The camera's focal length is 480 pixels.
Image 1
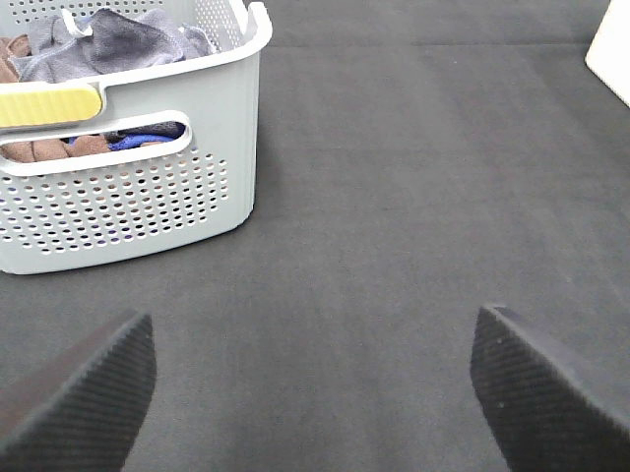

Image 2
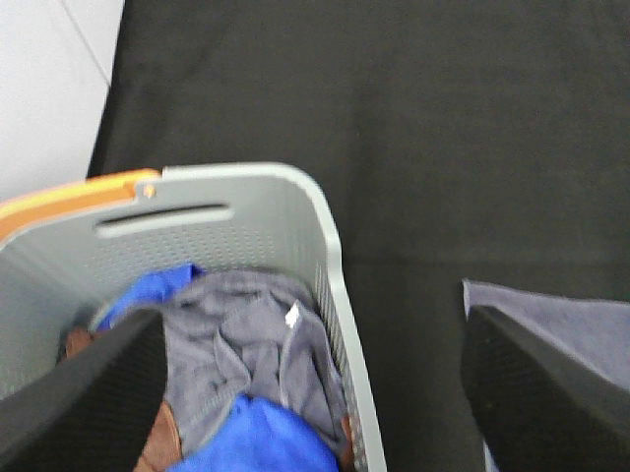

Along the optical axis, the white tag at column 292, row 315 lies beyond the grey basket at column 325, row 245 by 10.0 cm.
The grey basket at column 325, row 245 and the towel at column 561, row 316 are 30.2 cm apart.
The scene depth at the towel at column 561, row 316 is 50.4 cm.
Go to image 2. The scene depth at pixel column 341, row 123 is 64.0 cm.
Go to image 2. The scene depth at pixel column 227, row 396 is 41.6 cm.
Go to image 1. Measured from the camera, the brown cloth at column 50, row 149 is 41.9 cm away.
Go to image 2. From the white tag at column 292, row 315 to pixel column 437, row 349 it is 15.6 cm.
